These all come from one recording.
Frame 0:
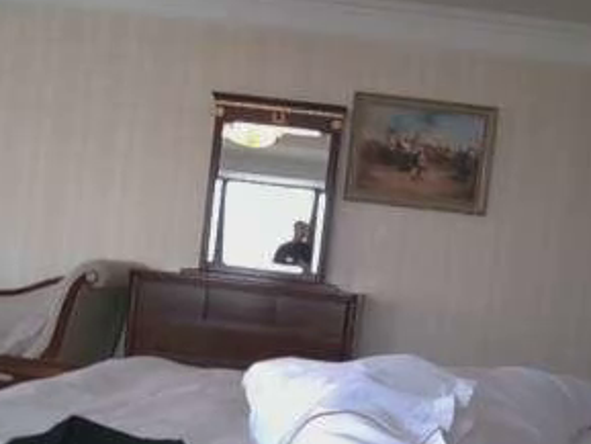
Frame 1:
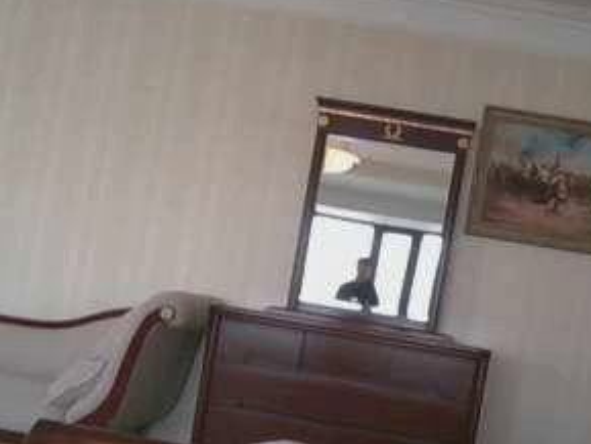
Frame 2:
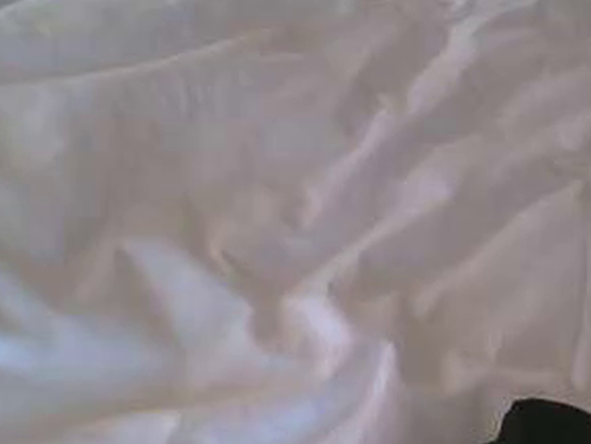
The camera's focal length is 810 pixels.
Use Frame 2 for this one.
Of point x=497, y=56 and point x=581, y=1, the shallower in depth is point x=497, y=56.
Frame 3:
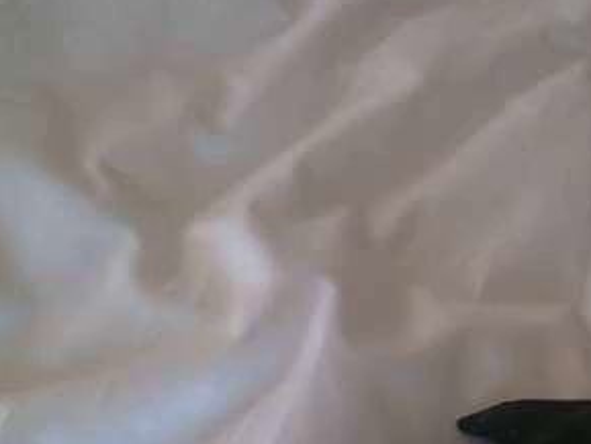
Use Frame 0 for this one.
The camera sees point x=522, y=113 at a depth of 440 centimetres.
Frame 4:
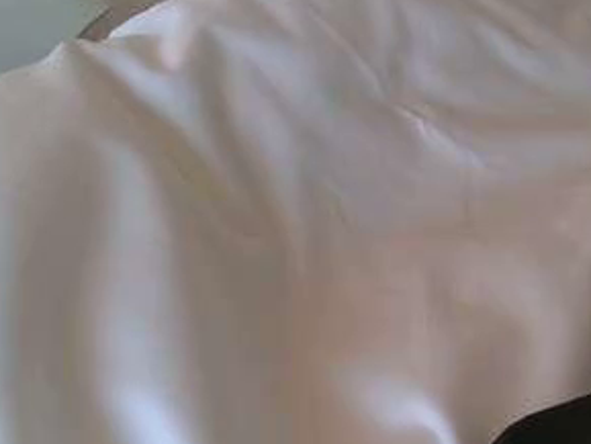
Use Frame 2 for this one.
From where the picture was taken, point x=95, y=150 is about 51 centimetres away.
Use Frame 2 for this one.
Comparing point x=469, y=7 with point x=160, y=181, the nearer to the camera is point x=160, y=181.
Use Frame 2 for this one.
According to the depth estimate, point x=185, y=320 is 44 centimetres from the camera.
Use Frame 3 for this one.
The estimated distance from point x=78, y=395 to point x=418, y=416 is 12 centimetres.
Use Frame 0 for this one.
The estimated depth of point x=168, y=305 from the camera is 415 centimetres.
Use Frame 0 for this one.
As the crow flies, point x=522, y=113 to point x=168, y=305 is 214 centimetres.
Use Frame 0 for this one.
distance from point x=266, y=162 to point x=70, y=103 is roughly 113 centimetres
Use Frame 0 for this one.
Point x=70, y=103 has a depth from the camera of 478 centimetres.
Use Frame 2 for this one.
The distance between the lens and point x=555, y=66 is 89 centimetres.
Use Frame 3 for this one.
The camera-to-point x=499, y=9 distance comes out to 59 centimetres.
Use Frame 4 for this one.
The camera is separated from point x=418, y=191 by 34 centimetres.
